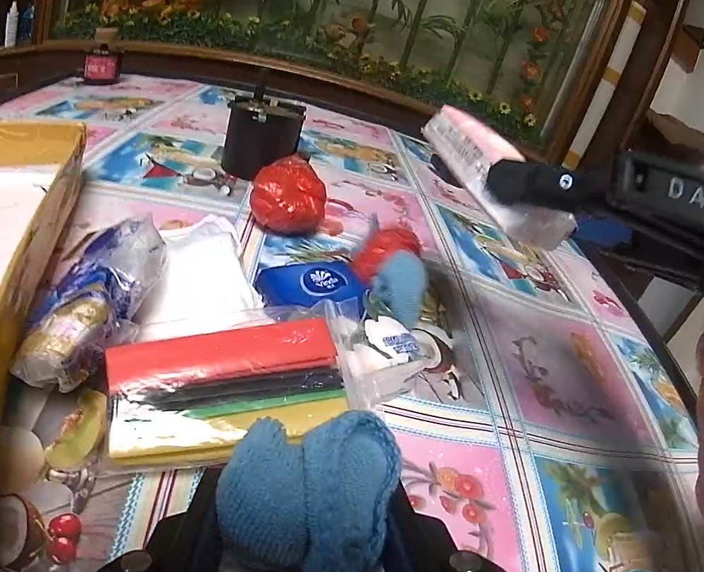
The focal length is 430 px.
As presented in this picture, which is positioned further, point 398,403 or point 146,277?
point 398,403

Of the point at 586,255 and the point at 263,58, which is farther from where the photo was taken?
the point at 263,58

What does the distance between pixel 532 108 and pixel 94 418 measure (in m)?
1.57

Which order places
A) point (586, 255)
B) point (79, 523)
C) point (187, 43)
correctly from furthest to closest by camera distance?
point (187, 43), point (586, 255), point (79, 523)

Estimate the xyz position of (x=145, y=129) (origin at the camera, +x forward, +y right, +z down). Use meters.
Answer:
(0.378, -0.196, -0.164)

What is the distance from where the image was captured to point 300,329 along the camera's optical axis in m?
0.15

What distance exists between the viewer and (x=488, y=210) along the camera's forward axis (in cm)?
18.6

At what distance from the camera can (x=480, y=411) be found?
203 millimetres

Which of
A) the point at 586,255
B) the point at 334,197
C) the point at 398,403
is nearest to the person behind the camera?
the point at 398,403

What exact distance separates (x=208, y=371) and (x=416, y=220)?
10.80 inches

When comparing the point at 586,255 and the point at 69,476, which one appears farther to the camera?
the point at 586,255

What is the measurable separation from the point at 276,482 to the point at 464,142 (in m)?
0.17

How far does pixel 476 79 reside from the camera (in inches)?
51.79

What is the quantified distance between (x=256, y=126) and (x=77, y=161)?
0.437ft

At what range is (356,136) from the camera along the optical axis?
22.04 inches

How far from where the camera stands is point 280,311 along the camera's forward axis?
0.18m

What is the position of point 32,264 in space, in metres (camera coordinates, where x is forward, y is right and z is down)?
(0.149, -0.134, -0.016)

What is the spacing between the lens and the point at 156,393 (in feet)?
0.40

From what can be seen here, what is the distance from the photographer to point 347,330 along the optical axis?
177 millimetres

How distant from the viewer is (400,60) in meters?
1.27

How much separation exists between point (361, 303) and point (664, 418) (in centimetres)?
27.2

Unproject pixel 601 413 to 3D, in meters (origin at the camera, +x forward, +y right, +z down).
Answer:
(0.243, 0.166, 0.074)

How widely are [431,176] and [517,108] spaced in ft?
3.51
